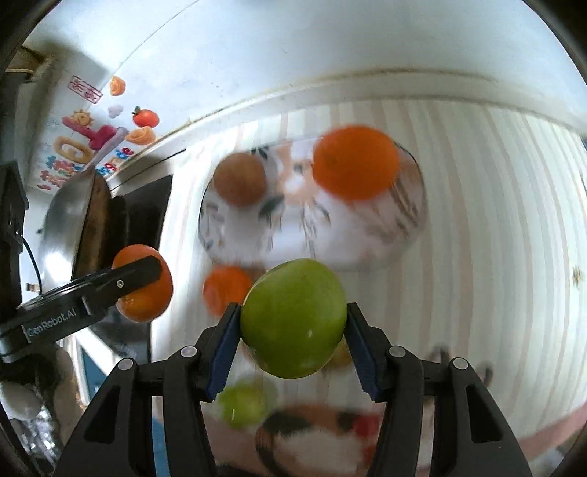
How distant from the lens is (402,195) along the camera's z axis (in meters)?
0.207

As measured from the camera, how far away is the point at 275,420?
0.708 ft

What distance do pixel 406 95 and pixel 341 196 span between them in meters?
0.209

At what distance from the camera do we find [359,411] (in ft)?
0.613

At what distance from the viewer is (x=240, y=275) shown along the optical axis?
0.235 meters

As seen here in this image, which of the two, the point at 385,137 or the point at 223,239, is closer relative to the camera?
the point at 385,137

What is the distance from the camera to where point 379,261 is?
0.217 meters

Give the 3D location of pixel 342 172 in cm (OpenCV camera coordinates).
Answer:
(4.2, -6.4, 17.8)

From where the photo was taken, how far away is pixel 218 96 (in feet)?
0.922

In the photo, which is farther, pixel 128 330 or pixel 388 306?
pixel 128 330

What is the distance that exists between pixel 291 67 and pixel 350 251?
0.252 metres

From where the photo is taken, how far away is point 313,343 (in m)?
0.087

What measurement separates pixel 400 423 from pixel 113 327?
1.878 ft

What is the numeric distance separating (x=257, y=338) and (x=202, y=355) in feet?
0.087

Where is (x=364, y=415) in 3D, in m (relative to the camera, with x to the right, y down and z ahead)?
(0.076, 0.176, 0.182)

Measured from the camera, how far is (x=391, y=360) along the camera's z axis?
65mm

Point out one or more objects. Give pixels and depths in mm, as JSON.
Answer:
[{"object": "plate", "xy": [330, 239], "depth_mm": 234}, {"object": "green apple", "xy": [245, 404], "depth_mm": 196}]

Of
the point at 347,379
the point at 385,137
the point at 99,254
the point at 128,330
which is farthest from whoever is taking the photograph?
the point at 128,330
